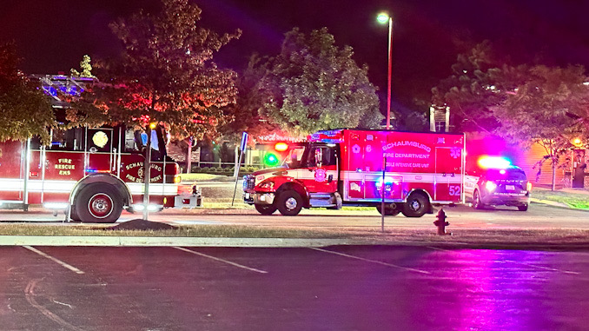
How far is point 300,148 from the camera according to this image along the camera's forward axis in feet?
74.0

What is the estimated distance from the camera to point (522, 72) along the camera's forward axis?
109 ft

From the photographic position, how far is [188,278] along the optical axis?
1034 centimetres

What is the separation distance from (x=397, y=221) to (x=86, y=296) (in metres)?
14.1

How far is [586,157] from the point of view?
4128cm

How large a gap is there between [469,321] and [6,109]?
455 inches

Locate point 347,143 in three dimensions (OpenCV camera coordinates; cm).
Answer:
(169, -69, 2247)

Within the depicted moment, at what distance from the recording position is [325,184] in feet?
73.8

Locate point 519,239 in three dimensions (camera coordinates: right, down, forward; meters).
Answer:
(5.09, 1.67, 16.08)

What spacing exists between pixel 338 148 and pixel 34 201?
9435mm

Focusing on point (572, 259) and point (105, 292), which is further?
point (572, 259)

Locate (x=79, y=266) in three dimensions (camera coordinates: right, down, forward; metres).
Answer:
(-3.35, 1.57, 11.07)

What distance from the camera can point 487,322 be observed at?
26.0 feet

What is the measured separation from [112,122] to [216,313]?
12653mm

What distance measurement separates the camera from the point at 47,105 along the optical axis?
634 inches

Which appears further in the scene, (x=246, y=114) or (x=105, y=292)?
(x=246, y=114)

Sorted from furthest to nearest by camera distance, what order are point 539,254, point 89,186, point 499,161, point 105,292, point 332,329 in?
point 499,161, point 89,186, point 539,254, point 105,292, point 332,329

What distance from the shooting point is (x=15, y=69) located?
15711 millimetres

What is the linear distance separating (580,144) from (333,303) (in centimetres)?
2748

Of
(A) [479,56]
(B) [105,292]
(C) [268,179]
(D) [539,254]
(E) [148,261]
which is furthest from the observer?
(A) [479,56]

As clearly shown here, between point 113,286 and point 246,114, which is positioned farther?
point 246,114

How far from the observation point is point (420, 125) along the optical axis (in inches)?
1980

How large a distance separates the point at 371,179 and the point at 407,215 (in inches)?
75.3
